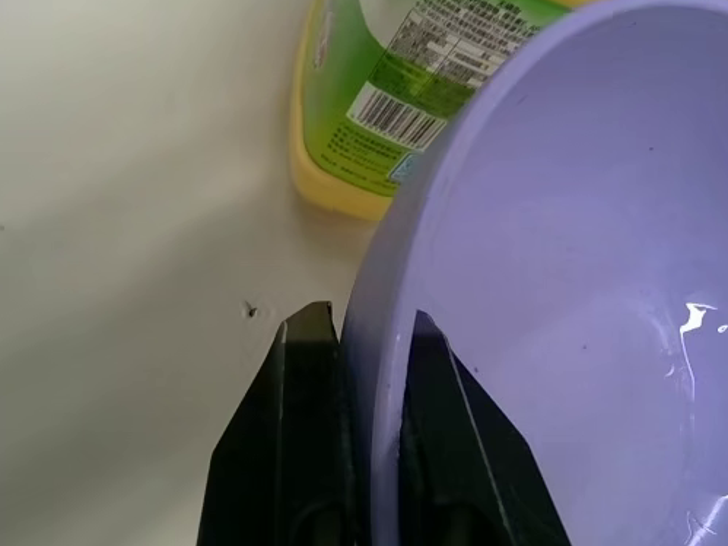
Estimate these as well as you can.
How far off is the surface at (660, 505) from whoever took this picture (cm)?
14.4cm.
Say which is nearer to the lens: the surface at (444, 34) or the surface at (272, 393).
The surface at (272, 393).
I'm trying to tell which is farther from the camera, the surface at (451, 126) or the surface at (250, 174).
The surface at (250, 174).
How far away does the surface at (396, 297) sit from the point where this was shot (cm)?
6.5cm.
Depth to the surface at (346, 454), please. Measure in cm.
6.1cm.
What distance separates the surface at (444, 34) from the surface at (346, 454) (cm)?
12.0cm.
